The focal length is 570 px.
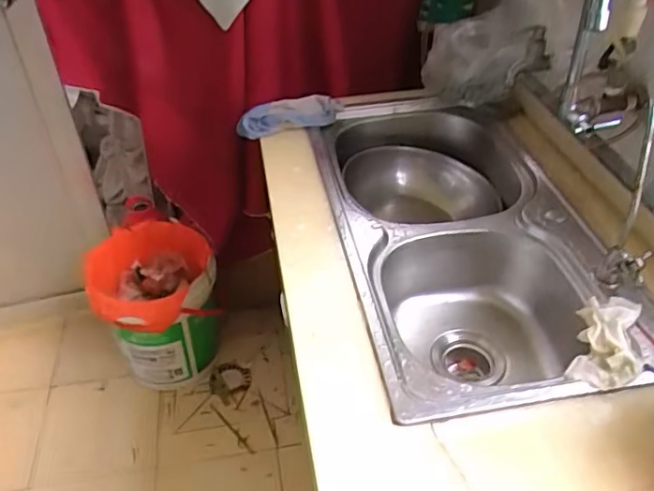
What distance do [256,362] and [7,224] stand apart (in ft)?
2.548

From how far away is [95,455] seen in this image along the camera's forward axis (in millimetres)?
1429

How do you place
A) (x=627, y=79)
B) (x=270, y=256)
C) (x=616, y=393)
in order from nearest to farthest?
(x=616, y=393) → (x=627, y=79) → (x=270, y=256)

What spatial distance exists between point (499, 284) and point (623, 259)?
0.210 meters

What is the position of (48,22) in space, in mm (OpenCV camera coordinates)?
(-659, -526, 1344)

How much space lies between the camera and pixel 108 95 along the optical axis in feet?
4.859

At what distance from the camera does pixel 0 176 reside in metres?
1.470

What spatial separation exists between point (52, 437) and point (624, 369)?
4.513ft

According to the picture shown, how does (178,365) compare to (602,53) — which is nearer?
(602,53)

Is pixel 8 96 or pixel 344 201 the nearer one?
pixel 344 201

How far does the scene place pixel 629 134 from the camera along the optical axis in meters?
0.865

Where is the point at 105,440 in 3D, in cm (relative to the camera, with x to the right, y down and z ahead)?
(-56.7, 50.0, 145.6)

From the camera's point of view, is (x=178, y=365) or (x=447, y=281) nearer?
(x=447, y=281)

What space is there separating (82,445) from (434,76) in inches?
48.86

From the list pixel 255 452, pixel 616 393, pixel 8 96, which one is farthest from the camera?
pixel 255 452

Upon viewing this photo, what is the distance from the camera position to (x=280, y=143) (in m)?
1.113

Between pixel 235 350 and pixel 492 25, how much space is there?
43.17 inches

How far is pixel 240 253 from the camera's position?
5.527 ft

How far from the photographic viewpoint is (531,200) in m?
0.953

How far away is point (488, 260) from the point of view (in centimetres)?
92.9

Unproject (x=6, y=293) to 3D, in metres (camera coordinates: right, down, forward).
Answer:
(-0.925, 0.139, 1.639)

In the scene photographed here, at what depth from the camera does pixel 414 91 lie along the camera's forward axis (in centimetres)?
125.2

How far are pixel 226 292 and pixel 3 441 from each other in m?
0.697
